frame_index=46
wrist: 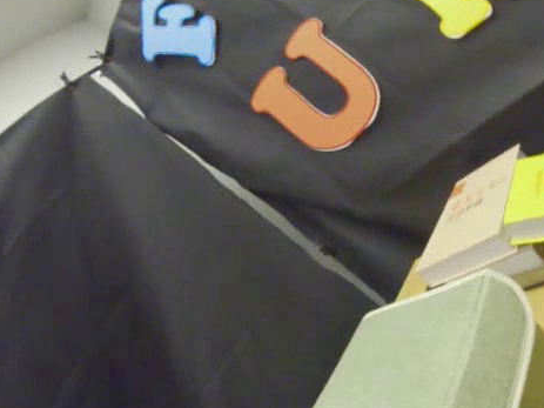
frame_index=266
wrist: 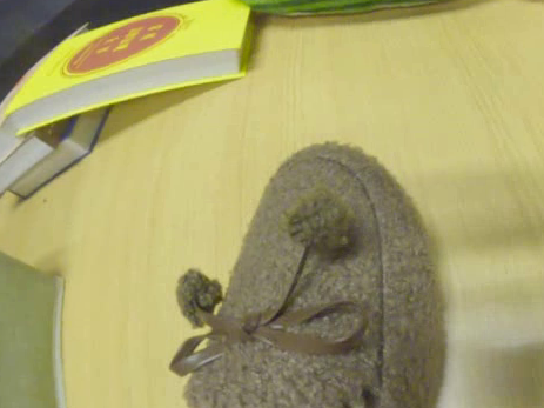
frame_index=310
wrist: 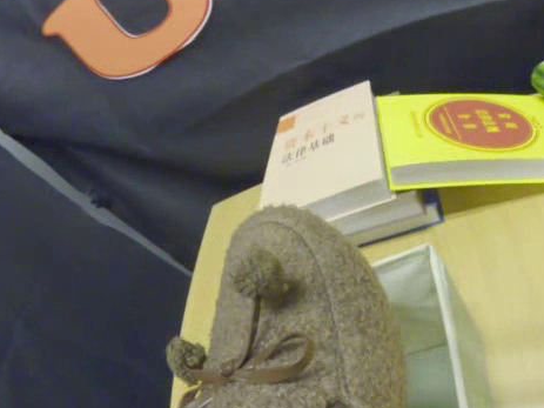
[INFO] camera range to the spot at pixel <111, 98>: 73.4 cm
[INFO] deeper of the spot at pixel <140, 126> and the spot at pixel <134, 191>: The spot at pixel <134, 191>
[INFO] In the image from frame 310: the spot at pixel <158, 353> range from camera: 83.4 cm
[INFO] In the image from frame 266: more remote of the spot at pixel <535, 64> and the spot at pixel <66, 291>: The spot at pixel <66, 291>
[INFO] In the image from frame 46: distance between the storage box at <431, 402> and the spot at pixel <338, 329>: 84.4 cm
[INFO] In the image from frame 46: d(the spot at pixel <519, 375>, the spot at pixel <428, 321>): 9.5 cm
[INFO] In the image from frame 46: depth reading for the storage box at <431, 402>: 19.6 cm
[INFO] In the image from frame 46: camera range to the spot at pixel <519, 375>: 19.8 cm
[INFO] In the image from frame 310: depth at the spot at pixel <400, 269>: 24.8 cm
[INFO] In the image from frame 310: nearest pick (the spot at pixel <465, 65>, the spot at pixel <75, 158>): The spot at pixel <465, 65>
